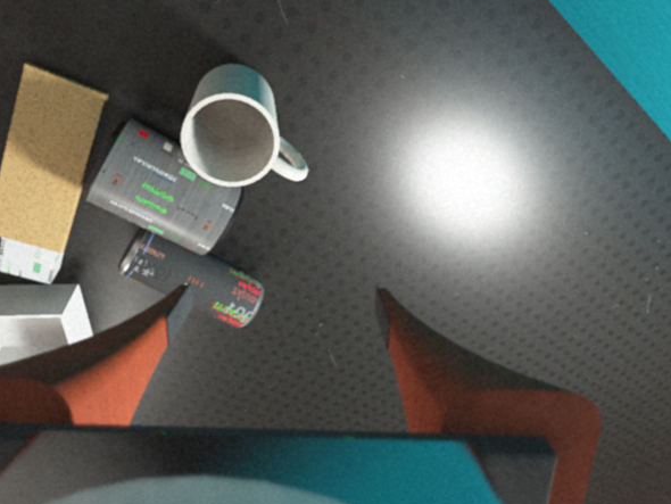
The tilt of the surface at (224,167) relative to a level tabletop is 90 degrees.
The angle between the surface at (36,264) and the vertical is 90 degrees.
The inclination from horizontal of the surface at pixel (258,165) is 89 degrees.
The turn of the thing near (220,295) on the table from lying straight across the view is 40 degrees.
